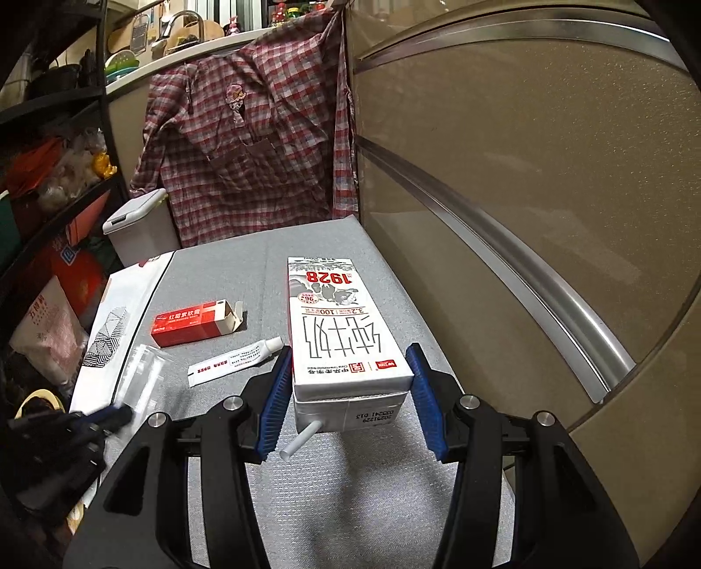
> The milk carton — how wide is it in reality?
4.7 cm.
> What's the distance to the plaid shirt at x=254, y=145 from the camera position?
66.1 cm.
